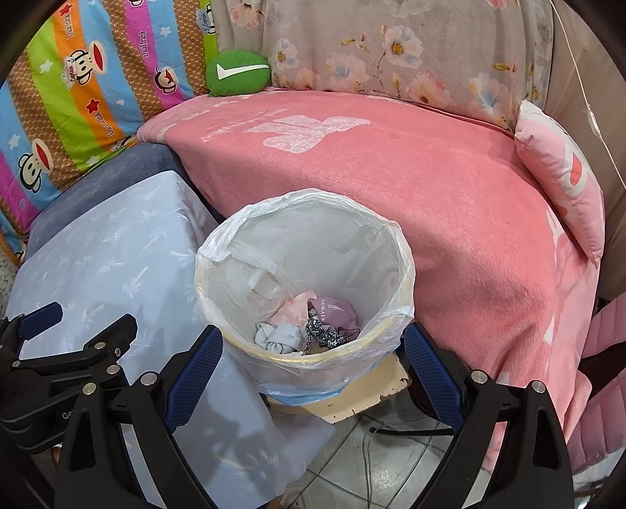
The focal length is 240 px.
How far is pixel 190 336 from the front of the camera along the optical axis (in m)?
0.22

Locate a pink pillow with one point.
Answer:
(560,172)

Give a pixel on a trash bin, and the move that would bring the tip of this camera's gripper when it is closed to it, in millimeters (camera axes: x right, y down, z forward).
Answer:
[395, 243], offset (96, -61, 150)

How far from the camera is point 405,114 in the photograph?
1.904 ft

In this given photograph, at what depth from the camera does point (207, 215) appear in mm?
528

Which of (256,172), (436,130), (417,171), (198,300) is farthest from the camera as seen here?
(436,130)

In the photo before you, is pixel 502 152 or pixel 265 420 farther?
pixel 502 152

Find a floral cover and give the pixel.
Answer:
(411, 51)

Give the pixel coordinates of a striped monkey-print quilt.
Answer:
(78, 90)

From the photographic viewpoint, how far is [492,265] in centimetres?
23.7

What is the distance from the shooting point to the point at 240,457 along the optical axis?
143 millimetres

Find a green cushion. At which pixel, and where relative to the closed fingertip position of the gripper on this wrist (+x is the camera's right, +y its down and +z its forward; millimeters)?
[239, 73], offset (-379, -994, 768)

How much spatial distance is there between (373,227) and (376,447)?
80.4 cm

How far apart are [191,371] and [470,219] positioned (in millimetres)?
338

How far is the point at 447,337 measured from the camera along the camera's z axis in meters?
0.31

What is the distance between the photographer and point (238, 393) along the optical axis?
18.4 centimetres

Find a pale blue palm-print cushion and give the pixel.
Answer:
(102,251)

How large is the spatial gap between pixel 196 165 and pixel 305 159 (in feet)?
1.27

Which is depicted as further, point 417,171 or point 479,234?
point 417,171

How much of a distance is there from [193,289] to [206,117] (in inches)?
28.53

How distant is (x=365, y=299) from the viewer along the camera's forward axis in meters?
0.40

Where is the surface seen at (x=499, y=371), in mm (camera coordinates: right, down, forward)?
(266, 156, 249)

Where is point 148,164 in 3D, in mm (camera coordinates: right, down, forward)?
(-574, -343, 641)
